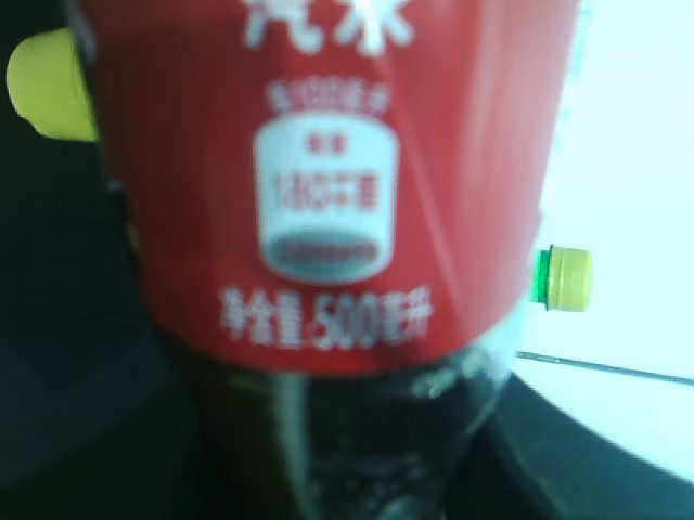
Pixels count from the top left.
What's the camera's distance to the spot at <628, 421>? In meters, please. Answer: 0.386 meters
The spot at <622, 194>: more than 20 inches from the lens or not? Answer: Nope
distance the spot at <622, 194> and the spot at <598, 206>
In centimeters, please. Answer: 1.8 centimeters
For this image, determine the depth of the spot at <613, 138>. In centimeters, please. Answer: 39.3 centimeters
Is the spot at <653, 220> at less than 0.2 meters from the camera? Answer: Nope
